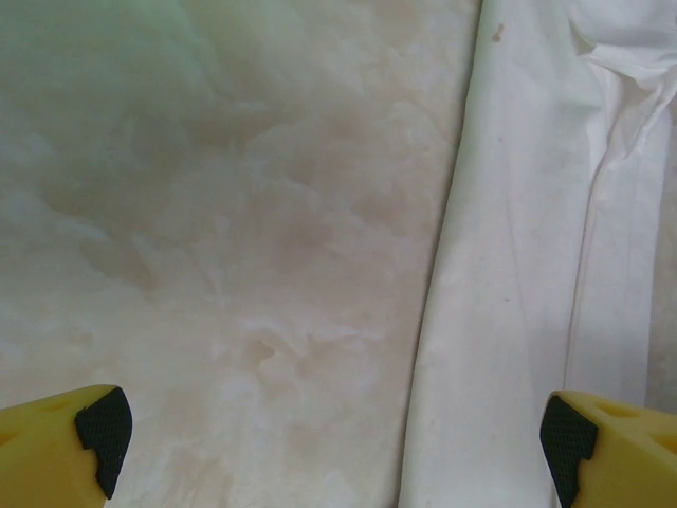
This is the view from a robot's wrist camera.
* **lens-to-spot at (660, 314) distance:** 12.6 inches
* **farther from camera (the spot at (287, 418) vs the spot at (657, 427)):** the spot at (287, 418)
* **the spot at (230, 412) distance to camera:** 6.6 inches
